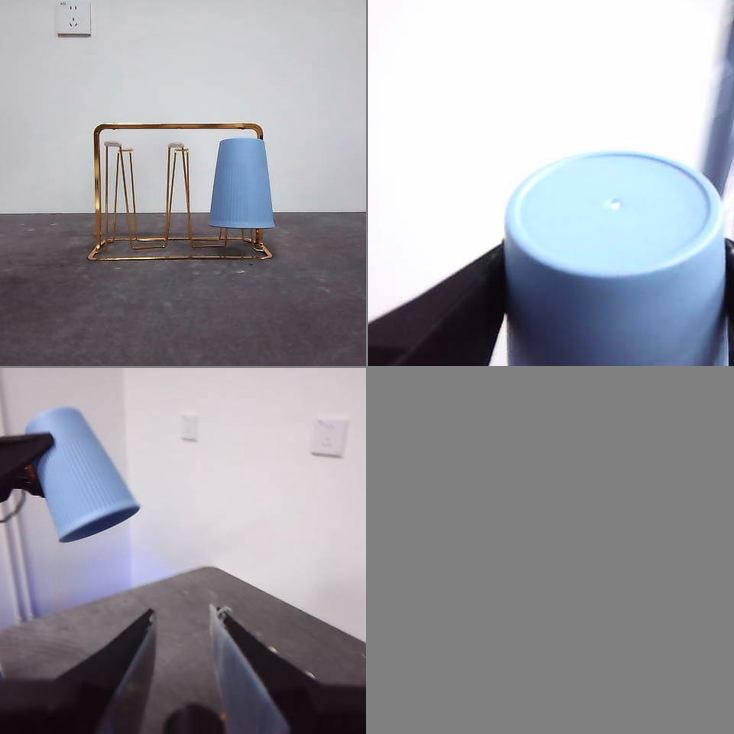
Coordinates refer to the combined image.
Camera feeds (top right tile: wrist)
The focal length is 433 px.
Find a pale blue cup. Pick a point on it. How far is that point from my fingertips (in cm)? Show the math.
Where the fingertips would meet: pixel (614, 254), depth ≈ 13.3 cm
Pale blue cup: pixel (616, 263), depth ≈ 9.4 cm
Ahead = object depth - fingertip depth = 9.4 - 13.3 = -3.9 cm
Right of the fingertips ≈ 0.0 cm
Down from the fingertips ≈ -0.6 cm
Distance = √(ahead² + right² + down²) = √((-3.9)² + 0.0² + (-0.6)²) = 3.9 cm
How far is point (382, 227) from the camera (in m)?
0.645
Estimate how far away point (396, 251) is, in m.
0.663
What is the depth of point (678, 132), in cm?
106.5
